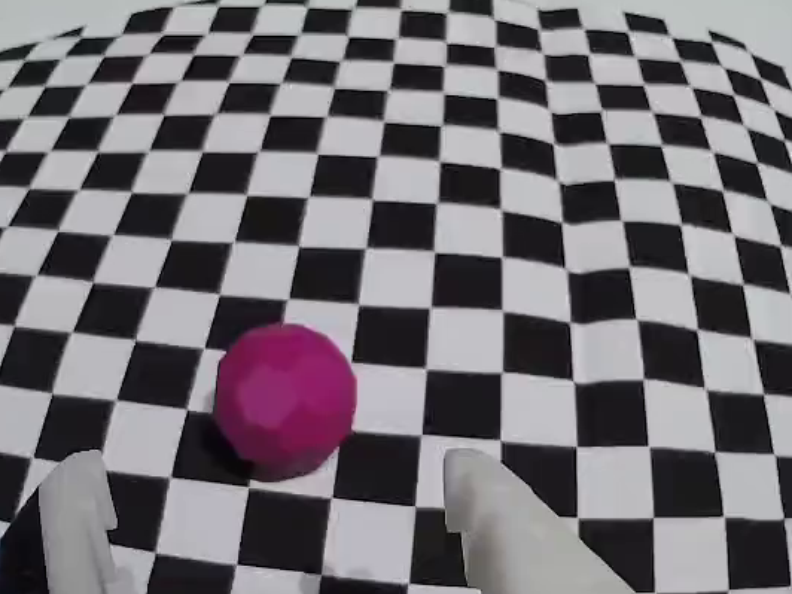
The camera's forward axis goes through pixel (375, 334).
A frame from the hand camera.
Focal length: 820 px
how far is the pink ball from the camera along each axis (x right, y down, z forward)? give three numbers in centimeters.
(-1.9, 1.3, 17.5)
